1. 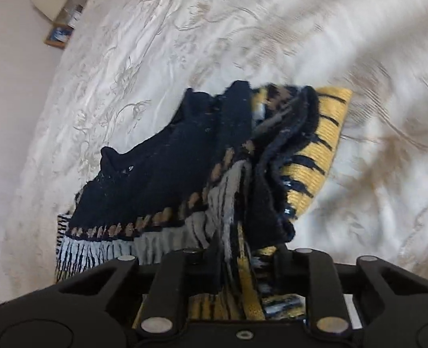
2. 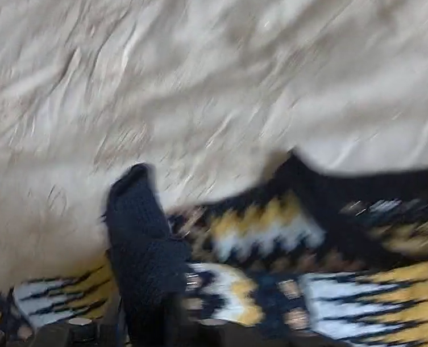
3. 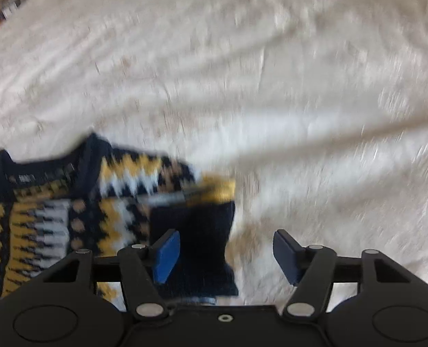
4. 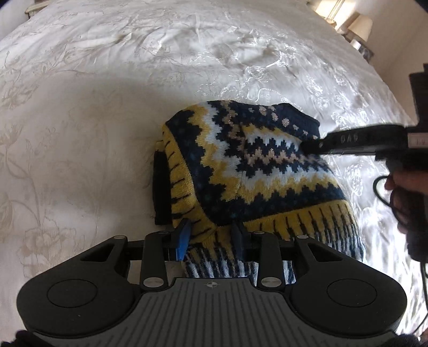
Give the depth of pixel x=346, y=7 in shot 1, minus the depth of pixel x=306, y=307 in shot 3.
115 mm.
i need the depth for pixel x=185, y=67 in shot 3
303 mm.
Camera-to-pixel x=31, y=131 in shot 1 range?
1524 mm.
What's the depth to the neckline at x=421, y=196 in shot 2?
259 mm.
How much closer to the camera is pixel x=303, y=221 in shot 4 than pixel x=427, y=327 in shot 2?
46 mm.
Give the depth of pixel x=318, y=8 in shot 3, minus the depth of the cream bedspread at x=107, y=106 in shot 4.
191 mm.
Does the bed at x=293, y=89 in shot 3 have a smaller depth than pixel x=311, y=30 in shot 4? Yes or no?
Yes.
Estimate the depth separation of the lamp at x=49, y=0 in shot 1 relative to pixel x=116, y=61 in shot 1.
936 mm.
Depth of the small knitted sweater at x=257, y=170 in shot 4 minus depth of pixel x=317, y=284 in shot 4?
125 mm.
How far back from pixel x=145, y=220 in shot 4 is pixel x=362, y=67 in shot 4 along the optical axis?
524 mm.
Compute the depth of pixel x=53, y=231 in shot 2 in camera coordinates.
328 mm.
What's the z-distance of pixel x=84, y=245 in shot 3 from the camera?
185 mm.
